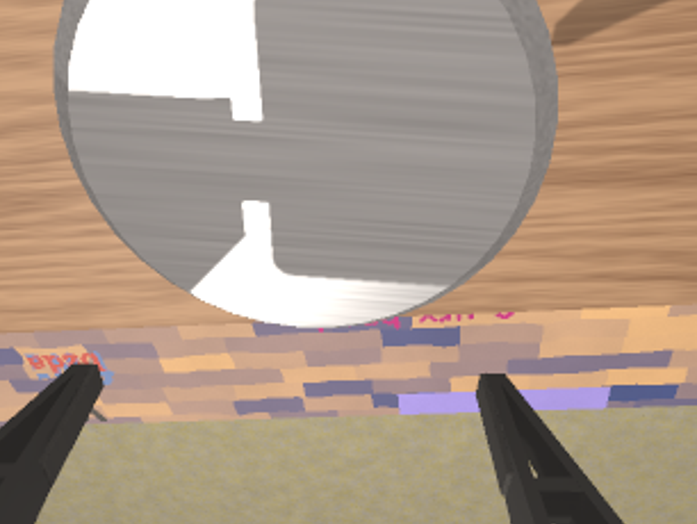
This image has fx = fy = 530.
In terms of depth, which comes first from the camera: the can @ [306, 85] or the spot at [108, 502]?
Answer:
the can @ [306, 85]
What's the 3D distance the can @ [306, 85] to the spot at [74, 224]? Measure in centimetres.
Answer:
18.4 cm
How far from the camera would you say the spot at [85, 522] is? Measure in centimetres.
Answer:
213.3 cm
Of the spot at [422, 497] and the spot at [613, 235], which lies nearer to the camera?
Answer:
the spot at [613, 235]
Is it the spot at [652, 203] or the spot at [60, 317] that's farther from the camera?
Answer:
the spot at [60, 317]
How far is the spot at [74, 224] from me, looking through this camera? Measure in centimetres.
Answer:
21.7 cm
